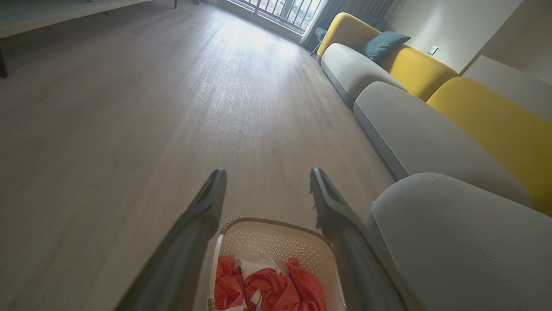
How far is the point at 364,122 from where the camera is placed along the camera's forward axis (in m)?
1.625

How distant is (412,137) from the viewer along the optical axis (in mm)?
1179

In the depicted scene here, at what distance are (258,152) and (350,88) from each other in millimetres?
1346

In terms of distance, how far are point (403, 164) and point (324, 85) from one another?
4.124 feet

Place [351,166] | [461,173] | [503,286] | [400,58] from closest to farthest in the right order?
[503,286], [461,173], [351,166], [400,58]

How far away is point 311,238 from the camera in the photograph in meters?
0.536

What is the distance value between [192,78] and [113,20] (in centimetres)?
78.4

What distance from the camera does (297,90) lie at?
175.8cm

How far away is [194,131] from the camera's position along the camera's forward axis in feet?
2.862

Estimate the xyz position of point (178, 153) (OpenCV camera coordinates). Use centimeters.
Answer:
(-34.3, 1.5, 75.5)

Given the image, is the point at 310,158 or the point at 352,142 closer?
the point at 310,158

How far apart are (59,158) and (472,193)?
3.857ft

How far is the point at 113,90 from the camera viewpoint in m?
0.866

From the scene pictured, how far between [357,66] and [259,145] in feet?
4.843

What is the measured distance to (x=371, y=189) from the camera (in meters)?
1.076

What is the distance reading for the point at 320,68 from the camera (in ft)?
8.824

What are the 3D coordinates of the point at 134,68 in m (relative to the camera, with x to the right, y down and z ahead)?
(-0.700, -0.405, 1.040)

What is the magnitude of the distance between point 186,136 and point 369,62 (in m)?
2.097

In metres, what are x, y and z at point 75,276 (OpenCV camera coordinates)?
(-0.405, 0.258, 0.409)

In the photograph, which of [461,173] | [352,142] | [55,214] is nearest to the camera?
[55,214]

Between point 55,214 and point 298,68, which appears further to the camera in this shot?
point 298,68

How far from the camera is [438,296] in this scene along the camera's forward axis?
1.577 ft

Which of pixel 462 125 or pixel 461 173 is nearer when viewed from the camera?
pixel 461 173
